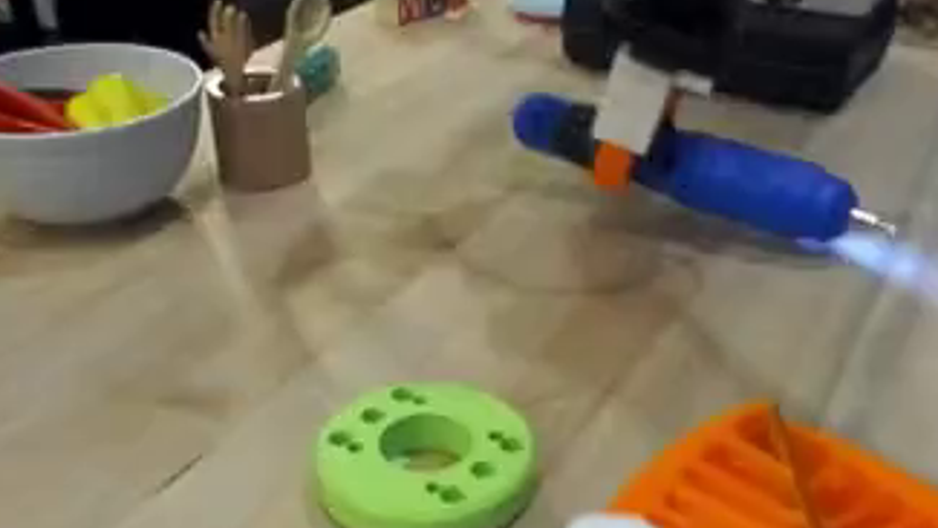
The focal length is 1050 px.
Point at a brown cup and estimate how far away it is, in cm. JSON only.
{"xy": [258, 122], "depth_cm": 63.5}
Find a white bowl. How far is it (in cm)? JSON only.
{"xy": [73, 177], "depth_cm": 56.3}
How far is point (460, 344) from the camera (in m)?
0.520
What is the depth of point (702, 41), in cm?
54.1
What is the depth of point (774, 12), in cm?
78.7
